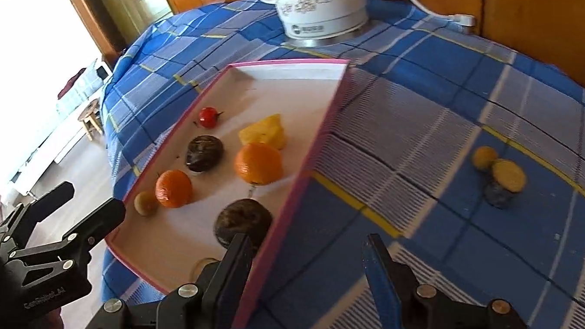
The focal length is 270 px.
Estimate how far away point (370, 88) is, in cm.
29.4
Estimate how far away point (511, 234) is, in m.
0.164
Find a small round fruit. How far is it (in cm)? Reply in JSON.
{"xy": [173, 185], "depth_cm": 23.6}
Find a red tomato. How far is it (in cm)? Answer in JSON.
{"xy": [209, 114], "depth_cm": 30.7}
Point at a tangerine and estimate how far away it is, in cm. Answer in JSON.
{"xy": [258, 161], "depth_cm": 21.7}
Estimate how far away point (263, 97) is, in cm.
33.0
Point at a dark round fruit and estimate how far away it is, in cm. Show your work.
Location: (205, 149)
Opposite edges: (200, 172), (209, 135)
Apparent size = √((209 − 200)² + (172 − 135)²) = 38 px
True size ≈ 4.0 cm
Distance from the camera = focal length × true size ÷ apparent size = 270 × 4.0 ÷ 38 = 28.4 cm
